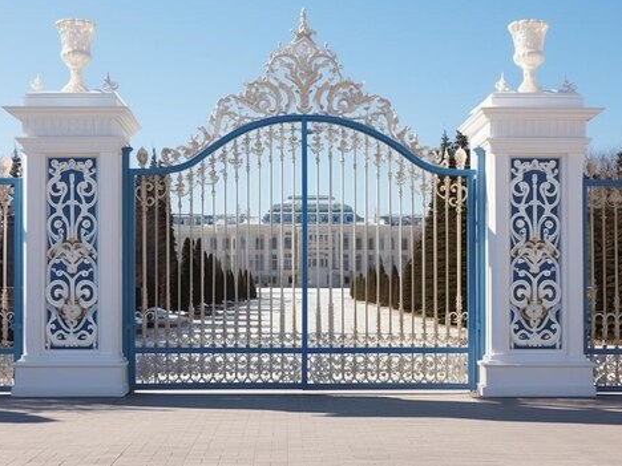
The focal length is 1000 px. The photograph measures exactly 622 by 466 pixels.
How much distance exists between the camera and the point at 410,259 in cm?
1195

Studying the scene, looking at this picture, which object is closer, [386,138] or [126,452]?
[126,452]

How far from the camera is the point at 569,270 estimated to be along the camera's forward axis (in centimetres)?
1039

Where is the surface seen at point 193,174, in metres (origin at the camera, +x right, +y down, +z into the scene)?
(-1.27, -0.63, 10.75)

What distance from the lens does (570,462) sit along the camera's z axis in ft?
22.5

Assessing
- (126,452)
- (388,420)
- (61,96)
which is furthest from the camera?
(61,96)

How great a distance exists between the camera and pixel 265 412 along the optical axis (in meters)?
9.34

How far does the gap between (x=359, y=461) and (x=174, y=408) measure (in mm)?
3260

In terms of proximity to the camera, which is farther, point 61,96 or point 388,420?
point 61,96

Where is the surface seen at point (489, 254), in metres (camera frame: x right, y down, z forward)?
(1.86, 0.22, 10.44)

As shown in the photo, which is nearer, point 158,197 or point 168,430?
point 168,430

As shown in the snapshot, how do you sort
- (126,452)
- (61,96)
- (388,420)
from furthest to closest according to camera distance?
(61,96) → (388,420) → (126,452)

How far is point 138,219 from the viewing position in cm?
1576

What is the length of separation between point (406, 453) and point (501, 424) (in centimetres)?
172

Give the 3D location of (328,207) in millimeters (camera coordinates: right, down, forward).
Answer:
(191, -269, 10638)

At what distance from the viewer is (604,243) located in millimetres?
10329

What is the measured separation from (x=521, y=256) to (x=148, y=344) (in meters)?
4.32

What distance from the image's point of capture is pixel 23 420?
879 cm

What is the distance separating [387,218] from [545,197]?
1688mm

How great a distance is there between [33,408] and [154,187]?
105 inches

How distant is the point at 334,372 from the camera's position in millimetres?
10637

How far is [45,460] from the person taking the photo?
689cm

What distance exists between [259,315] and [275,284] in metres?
1.50
